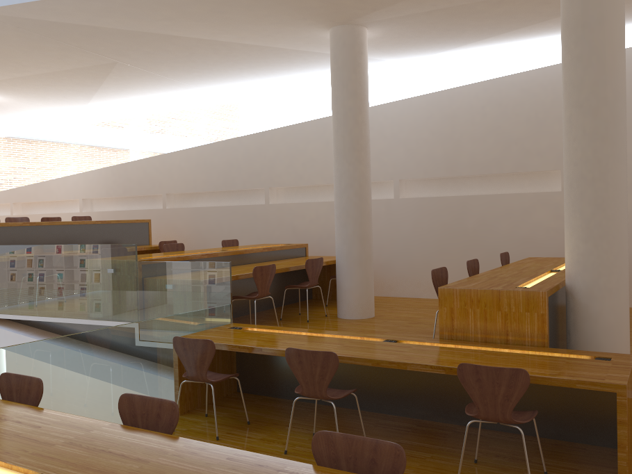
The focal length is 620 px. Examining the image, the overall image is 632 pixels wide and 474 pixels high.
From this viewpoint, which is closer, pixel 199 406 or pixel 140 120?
pixel 199 406

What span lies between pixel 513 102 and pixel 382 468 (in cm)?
645

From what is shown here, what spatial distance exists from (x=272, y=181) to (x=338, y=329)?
155 inches

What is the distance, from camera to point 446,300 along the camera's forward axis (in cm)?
450

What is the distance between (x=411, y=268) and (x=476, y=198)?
4.30ft

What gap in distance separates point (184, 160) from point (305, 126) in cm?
246

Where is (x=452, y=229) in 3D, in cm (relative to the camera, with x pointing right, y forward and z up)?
(182, 821, 10)

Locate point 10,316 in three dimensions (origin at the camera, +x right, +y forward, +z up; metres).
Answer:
(-3.36, 6.77, -0.87)

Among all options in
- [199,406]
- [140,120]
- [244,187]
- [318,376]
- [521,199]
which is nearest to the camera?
[318,376]

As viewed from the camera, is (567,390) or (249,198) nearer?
(567,390)

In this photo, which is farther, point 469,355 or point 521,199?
point 521,199

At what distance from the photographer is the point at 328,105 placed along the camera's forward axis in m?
9.22

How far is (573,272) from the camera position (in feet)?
14.8

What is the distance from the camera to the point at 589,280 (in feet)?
14.4

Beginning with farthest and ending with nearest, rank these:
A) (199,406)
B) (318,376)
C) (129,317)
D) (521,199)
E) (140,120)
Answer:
(140,120) > (521,199) > (129,317) > (199,406) > (318,376)

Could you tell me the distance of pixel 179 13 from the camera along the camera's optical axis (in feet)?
21.6

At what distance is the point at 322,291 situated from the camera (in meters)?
8.65

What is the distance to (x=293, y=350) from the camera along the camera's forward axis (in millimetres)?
3916

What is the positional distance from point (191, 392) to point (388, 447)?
3.02m

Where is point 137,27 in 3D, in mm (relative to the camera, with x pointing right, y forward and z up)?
(-2087, 7184, 2448)

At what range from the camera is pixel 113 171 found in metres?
11.4

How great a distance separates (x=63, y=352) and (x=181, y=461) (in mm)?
2142

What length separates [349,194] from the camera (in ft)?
22.4
